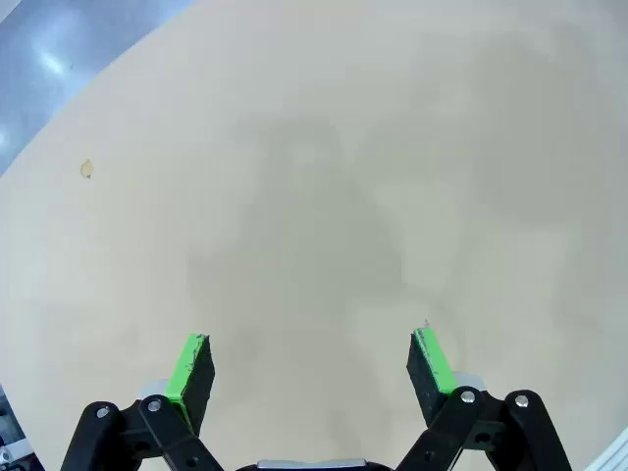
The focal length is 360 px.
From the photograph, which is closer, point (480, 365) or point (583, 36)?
point (480, 365)

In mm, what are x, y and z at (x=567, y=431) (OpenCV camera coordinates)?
(216, 162, 215)

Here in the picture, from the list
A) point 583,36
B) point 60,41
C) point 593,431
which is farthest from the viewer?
point 60,41

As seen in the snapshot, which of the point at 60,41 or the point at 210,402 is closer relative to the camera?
the point at 210,402

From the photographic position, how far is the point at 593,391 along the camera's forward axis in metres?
0.217

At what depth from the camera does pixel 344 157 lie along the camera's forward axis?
26.2cm

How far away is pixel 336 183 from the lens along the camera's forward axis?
26.0 centimetres

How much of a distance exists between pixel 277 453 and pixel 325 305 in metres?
0.124

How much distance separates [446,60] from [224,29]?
0.207m

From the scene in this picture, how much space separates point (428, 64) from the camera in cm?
26.6

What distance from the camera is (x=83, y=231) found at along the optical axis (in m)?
0.278

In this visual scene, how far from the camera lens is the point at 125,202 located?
0.907ft

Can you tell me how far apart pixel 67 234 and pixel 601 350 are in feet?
1.614

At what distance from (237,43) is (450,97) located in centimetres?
19.4

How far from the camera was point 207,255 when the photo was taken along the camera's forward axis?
0.263m

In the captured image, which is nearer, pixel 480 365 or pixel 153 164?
pixel 480 365

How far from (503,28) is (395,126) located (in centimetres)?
16.5

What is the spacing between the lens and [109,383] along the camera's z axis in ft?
0.848

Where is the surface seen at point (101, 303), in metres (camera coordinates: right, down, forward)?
(-0.184, 0.054, 0.268)

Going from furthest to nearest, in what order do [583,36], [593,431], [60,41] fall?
[60,41], [583,36], [593,431]

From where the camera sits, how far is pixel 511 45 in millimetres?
261

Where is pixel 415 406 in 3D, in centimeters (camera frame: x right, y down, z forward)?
(7.5, 12.1, 23.4)

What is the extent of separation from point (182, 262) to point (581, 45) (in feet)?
1.455
